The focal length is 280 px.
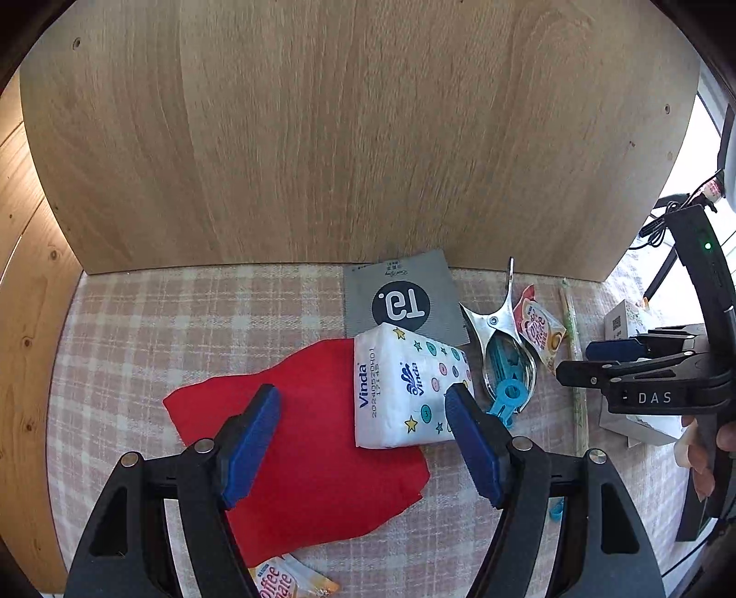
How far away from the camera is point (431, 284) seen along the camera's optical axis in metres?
0.179

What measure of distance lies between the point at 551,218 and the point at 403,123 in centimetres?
12.9

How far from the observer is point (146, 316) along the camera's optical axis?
0.557ft

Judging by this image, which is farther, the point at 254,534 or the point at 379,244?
the point at 379,244

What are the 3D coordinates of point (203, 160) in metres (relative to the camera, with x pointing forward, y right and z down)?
(0.122, -0.089, -0.084)

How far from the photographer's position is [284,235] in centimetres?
17.4

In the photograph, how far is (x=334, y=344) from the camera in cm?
14.7

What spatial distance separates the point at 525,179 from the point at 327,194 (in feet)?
0.405

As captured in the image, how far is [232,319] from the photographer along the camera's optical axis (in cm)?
17.7

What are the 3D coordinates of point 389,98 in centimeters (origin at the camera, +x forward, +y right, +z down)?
(10.7, 1.3, -10.3)

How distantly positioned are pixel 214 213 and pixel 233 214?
14 millimetres

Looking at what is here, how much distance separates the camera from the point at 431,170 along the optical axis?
141 mm

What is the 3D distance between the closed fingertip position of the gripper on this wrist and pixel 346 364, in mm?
14

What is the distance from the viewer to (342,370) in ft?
0.441

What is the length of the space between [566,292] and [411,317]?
16.3 centimetres

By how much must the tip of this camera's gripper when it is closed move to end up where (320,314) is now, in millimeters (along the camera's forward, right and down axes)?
(54, -28, -33)

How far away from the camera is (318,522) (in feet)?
0.328

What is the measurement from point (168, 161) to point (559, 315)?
0.308 metres

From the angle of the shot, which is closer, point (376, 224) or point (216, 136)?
point (216, 136)

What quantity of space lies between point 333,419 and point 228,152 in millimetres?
146

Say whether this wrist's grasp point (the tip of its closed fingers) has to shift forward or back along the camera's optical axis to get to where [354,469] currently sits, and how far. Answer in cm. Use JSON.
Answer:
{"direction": "back", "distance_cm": 1.9}

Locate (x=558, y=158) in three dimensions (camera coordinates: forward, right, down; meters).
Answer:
(0.127, 0.122, -0.096)

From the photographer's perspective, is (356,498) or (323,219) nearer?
(356,498)

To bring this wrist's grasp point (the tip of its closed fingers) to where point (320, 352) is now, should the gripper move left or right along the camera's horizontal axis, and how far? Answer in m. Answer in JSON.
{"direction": "left", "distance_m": 0.022}

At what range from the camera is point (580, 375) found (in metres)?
0.145
